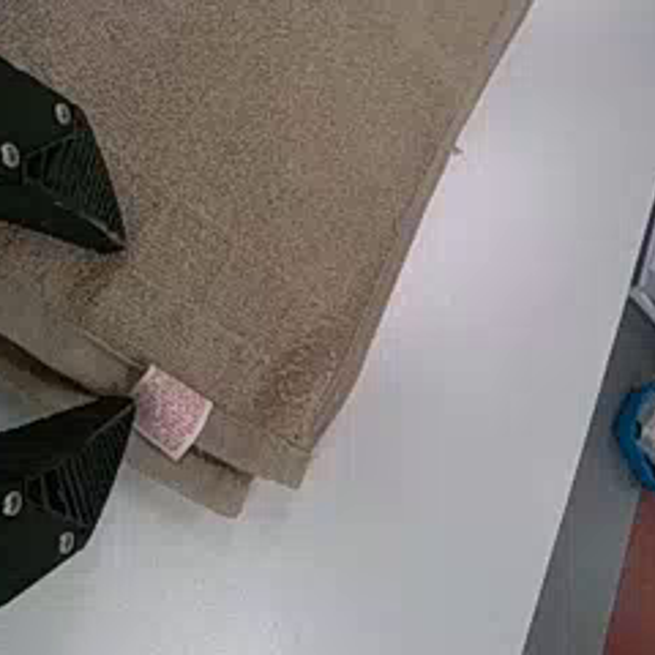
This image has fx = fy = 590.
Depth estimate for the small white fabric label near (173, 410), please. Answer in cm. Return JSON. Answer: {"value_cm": 19.5}
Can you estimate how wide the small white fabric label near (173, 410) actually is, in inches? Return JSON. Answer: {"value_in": 1.0}
